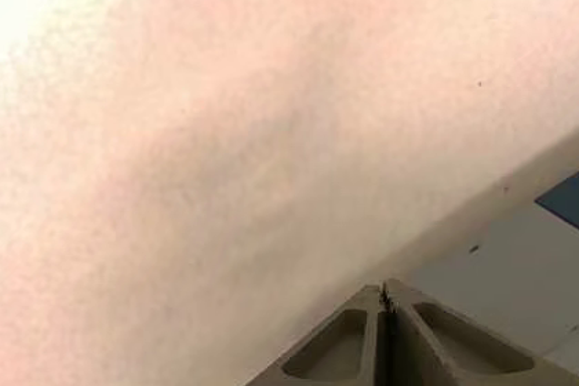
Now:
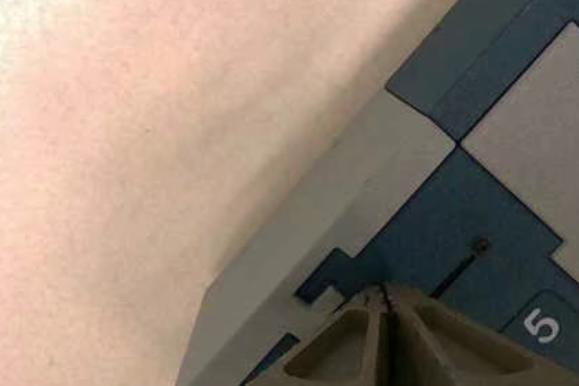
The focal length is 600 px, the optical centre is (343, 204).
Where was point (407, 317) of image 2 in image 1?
on the gripper
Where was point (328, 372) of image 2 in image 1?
on the gripper
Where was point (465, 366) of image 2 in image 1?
on the gripper
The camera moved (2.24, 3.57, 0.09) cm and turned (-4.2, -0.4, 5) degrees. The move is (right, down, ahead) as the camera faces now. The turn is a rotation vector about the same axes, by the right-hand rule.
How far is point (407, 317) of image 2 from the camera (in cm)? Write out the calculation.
Match in image 1: it moves with the camera, so can't triangulate
Depth by eye: about 11.6 cm
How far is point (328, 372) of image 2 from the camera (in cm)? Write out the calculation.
Match in image 1: it moves with the camera, so can't triangulate
Depth by eye: about 9.3 cm
